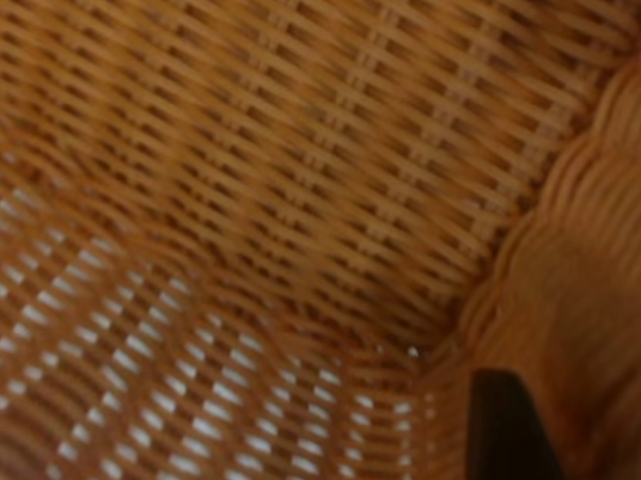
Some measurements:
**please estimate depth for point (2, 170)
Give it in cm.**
Maybe 19.4 centimeters.

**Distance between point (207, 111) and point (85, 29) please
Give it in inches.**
Best guess: 1.6 inches.

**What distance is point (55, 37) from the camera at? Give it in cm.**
It's roughly 19.9 centimeters from the lens.

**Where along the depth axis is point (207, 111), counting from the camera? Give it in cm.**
Roughly 19.4 centimeters from the viewpoint.

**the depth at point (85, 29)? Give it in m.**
Around 0.196 meters.

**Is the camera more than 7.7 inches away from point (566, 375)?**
No

